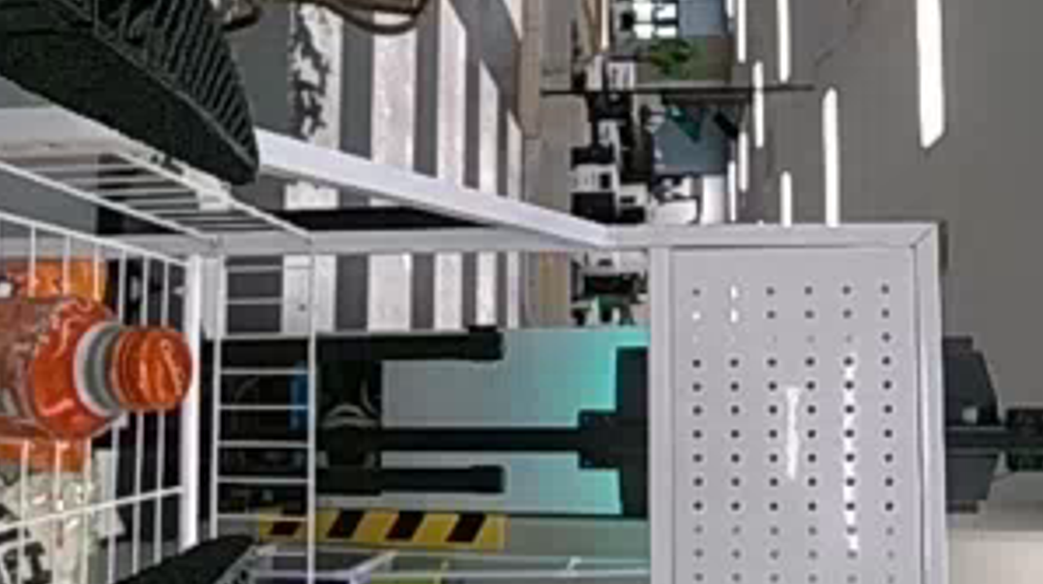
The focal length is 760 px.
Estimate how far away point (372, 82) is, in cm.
328.1
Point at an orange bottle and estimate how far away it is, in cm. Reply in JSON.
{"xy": [36, 368], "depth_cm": 31.8}
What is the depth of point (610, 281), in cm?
656.6
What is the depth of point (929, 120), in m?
3.865
